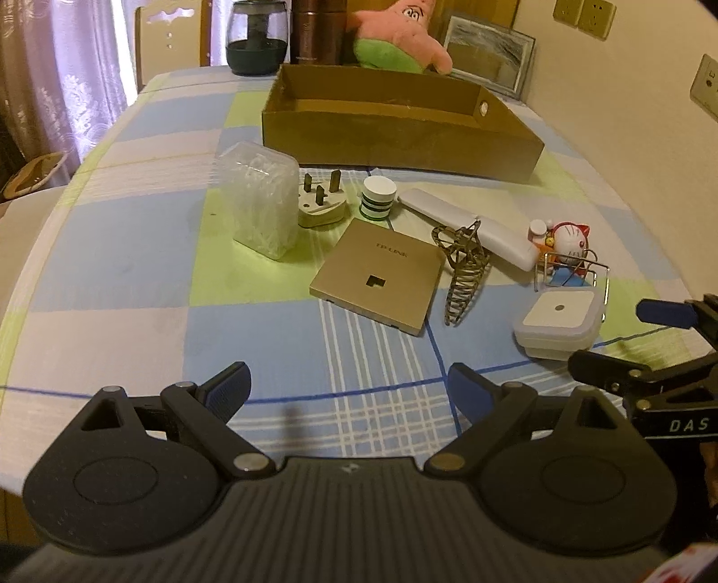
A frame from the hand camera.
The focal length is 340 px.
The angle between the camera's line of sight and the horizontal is 53 degrees.
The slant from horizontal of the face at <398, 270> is 1 degree.
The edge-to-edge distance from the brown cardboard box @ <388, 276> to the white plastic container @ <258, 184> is 3 cm.
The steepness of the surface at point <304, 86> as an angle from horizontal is 86 degrees.
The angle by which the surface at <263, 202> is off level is 89 degrees.
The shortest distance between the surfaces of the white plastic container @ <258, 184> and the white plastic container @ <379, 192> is 7 cm.
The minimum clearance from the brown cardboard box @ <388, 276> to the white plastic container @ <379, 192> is 2 cm.
